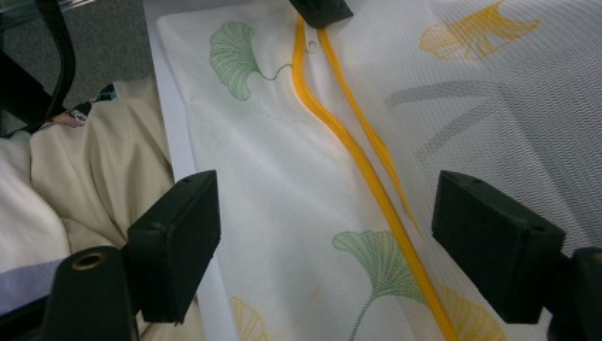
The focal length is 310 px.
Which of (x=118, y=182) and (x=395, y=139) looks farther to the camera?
(x=118, y=182)

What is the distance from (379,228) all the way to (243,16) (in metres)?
0.15

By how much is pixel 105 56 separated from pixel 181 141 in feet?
3.27

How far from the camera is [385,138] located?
16.8 cm

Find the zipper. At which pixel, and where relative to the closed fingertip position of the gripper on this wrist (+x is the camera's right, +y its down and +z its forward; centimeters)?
(369, 171), offset (2.7, -0.6, 4.7)

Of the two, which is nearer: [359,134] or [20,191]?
[359,134]

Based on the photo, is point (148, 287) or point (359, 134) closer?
point (148, 287)

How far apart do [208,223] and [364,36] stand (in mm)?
149

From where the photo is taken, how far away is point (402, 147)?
0.535 ft

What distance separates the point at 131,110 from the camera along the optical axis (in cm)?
25.9

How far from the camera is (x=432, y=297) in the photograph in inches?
5.62

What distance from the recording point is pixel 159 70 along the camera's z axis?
0.19 m

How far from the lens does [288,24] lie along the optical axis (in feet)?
0.62

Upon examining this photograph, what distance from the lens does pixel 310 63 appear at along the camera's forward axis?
0.18m

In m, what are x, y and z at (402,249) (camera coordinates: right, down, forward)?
(0.049, 0.038, 0.149)

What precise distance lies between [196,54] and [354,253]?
0.15 m

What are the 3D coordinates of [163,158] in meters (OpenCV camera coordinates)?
(-0.109, -0.009, 0.246)

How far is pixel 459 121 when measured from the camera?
155 mm
